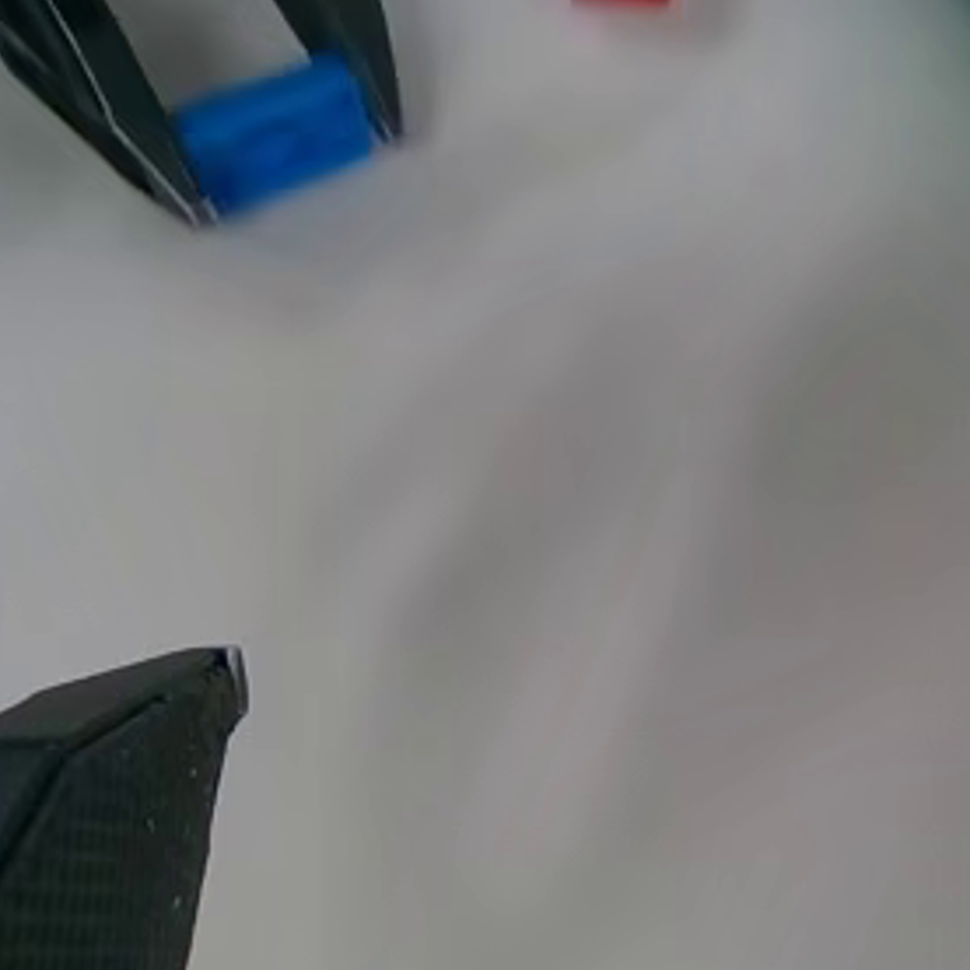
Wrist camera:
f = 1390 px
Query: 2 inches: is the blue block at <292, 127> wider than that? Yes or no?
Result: no
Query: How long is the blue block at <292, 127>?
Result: approximately 1.2 inches
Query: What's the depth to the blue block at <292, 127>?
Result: approximately 8.8 inches
